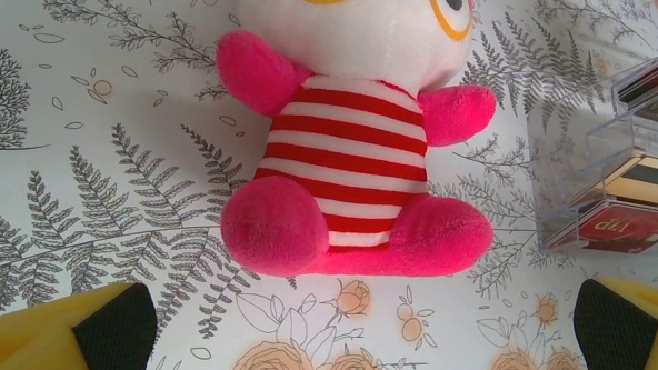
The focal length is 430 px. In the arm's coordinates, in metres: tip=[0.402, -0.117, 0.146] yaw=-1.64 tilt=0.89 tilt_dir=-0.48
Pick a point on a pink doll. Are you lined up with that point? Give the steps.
Pink doll: pixel (351, 98)
Going straight down, the gripper lands at: (239, 300)
Offset right in the picture ~ 0.026 m
Offset up in the picture ~ 0.079 m
Picture right, in the arm's axes = (cos(yaw), sin(yaw)) = (cos(-1.64), sin(-1.64)) = (-0.069, -0.998)
Picture up, in the arm's axes = (-sin(yaw), cos(yaw)) = (0.998, -0.069)
Move = offset right * picture right + offset up * picture up = 0.026 * (-0.069, -0.998) + 0.079 * (0.998, -0.069) = (0.077, -0.031) m
Target = tip + move = (0.402, -0.117) + (0.077, -0.031) = (0.479, -0.148) m
Length of the move = sqrt(0.077**2 + (-0.031)**2) = 0.083 m
Lined up (within 0.02 m)? 0.083 >= 0.02, so no
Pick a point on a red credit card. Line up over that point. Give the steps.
Red credit card: pixel (624, 226)
Going straight down, the gripper lands at: (239, 300)
Offset right in the picture ~ 0.233 m
Offset up in the picture ~ 0.042 m
Picture right, in the arm's axes = (cos(yaw), sin(yaw)) = (cos(-1.64), sin(-1.64)) = (-0.069, -0.998)
Picture up, in the arm's axes = (-sin(yaw), cos(yaw)) = (0.998, -0.069)
Move = offset right * picture right + offset up * picture up = 0.233 * (-0.069, -0.998) + 0.042 * (0.998, -0.069) = (0.026, -0.235) m
Target = tip + move = (0.402, -0.117) + (0.026, -0.235) = (0.428, -0.352) m
Length of the move = sqrt(0.026**2 + (-0.235)**2) = 0.236 m
Lined up before the move (within 0.02 m)? 0.236 >= 0.02, so no
